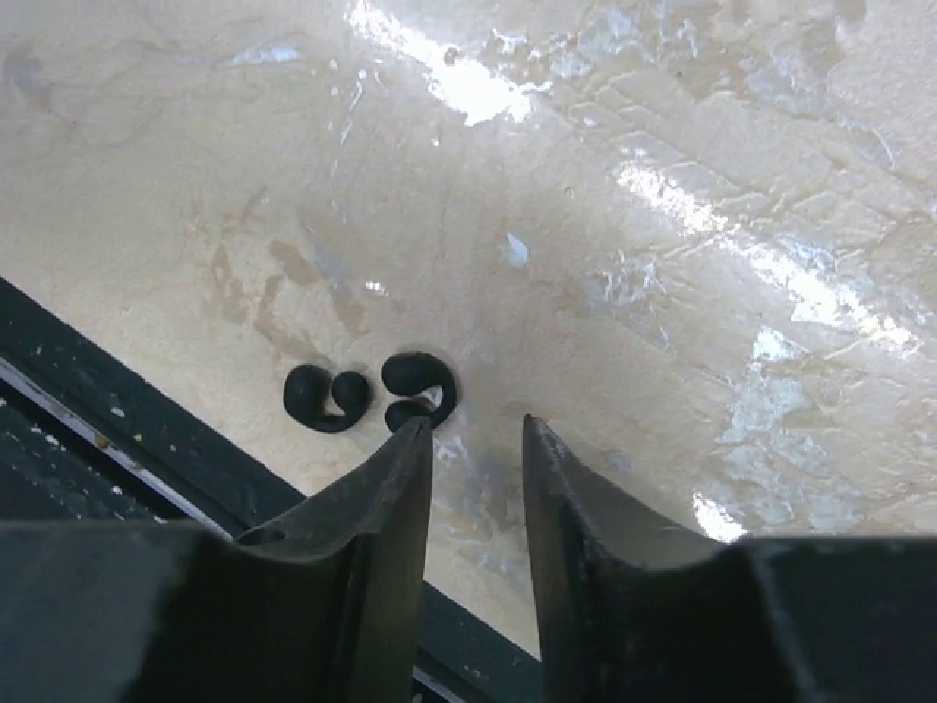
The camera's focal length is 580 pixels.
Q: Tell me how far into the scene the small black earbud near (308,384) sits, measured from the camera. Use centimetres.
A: approx. 18 centimetres
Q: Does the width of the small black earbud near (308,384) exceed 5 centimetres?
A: no
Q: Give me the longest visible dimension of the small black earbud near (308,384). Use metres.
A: approx. 0.03 metres
